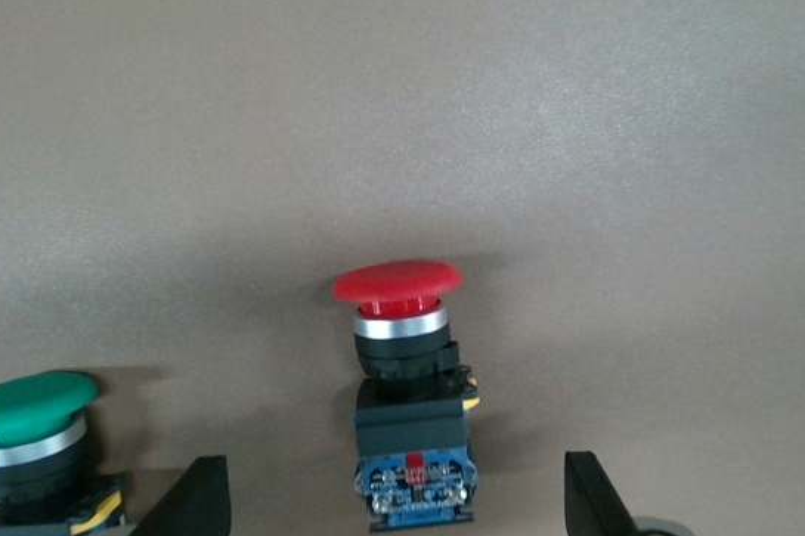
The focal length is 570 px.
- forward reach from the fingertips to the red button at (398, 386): 0.010 metres
